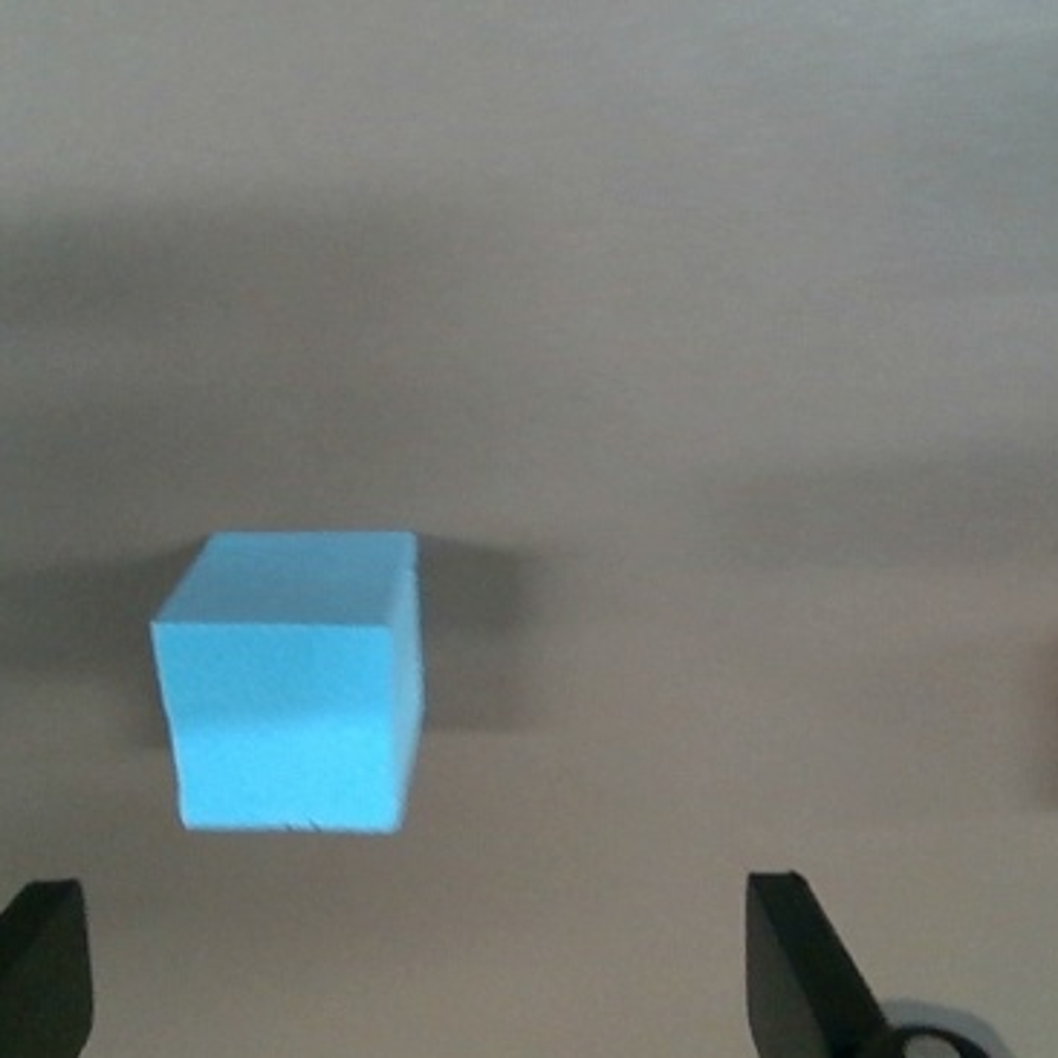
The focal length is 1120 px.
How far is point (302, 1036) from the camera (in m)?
0.39
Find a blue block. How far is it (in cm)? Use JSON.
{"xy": [290, 631], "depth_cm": 26.2}
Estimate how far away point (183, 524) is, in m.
0.33
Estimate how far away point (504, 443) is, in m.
0.31
